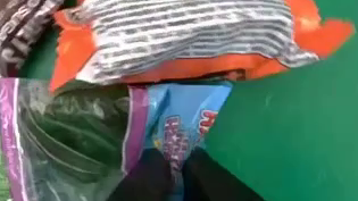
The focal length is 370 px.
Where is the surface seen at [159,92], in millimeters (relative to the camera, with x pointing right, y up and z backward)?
(-6, 2, -99)

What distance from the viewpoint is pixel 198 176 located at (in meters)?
0.09

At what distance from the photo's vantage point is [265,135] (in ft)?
0.36

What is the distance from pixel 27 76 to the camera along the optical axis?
0.352 ft

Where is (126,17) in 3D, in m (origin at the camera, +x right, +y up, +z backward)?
(-0.012, 0.019, -0.085)

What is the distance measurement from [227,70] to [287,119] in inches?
1.06

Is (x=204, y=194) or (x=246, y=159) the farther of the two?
(x=246, y=159)

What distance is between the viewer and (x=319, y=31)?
0.305 ft

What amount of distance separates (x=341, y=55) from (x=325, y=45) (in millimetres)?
24

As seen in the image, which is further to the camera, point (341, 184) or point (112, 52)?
point (341, 184)

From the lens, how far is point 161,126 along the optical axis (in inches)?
4.02

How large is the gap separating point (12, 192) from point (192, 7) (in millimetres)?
71

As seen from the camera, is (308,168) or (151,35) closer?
(151,35)

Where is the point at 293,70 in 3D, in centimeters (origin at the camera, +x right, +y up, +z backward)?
(3.2, 0.8, -11.2)

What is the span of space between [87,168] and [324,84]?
7.2 centimetres

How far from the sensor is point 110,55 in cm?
8.4

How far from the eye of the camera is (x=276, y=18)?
0.285 feet

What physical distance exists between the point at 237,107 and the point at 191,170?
29 millimetres

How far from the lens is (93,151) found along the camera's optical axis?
0.10 m

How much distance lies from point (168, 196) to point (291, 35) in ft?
0.16

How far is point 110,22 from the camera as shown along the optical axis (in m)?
0.09
